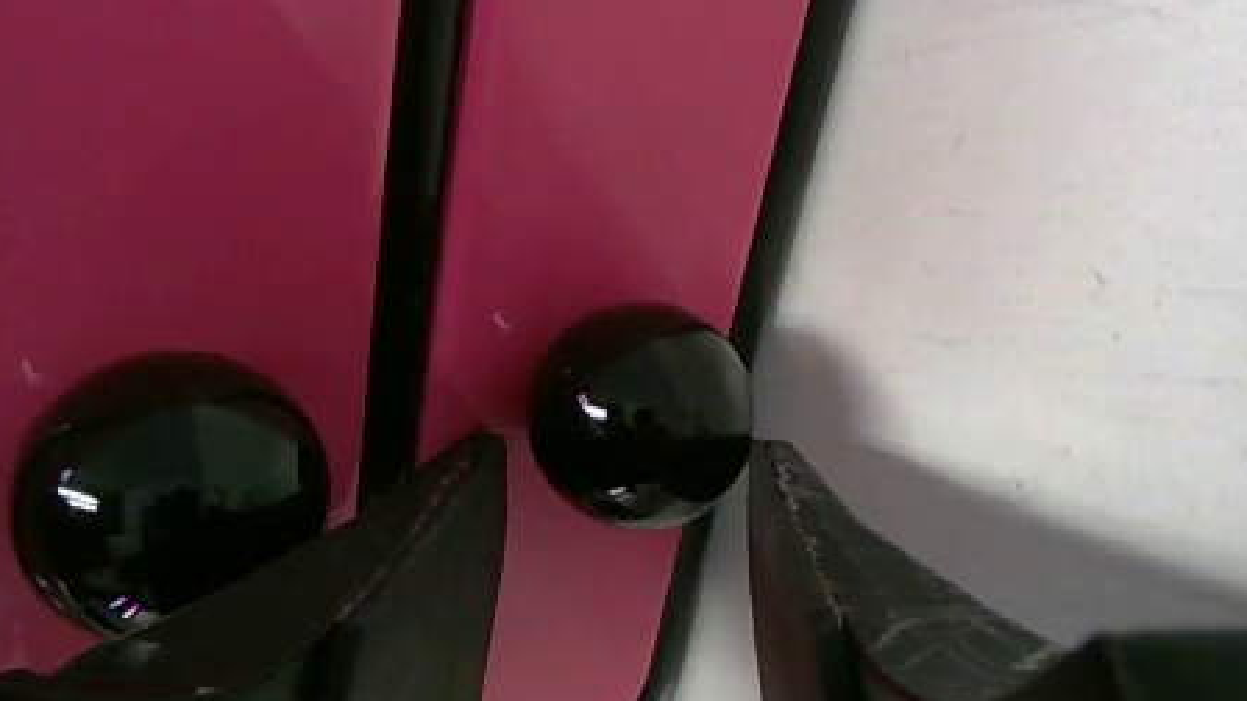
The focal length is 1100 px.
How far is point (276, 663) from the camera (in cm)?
7.2
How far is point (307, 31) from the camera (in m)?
0.106
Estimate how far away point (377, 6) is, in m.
0.109
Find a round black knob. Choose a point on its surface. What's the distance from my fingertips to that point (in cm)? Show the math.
Where the fingertips would meet: at (621, 462), depth ≈ 14.9 cm
Round black knob: at (641, 390), depth ≈ 13.3 cm
Ahead = object depth − fingertip depth = 13.3 − 14.9 = -1.6 cm
Right of the fingertips ≈ 0.3 cm
Down from the fingertips ≈ -1.0 cm
Distance = √(ahead² + right² + down²) = √((-1.6)² + 0.3² + (-1.0)²) = 1.9 cm
